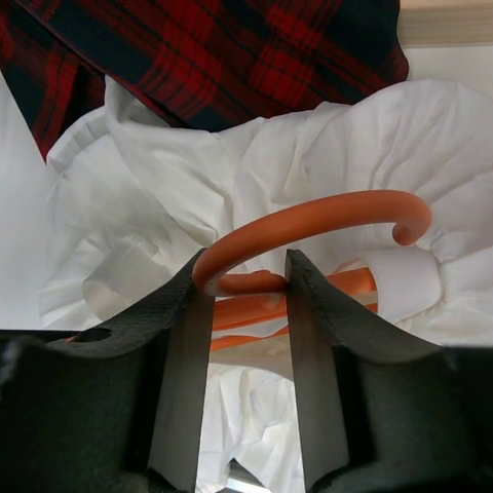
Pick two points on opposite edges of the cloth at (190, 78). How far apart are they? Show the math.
Physical size ≈ 32.2 cm
Opposite edges: (6, 78), (405, 78)
Size in the image = 405 - 6 = 399 px
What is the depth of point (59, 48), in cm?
30.7
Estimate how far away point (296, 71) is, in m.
0.258
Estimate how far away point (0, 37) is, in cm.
32.8
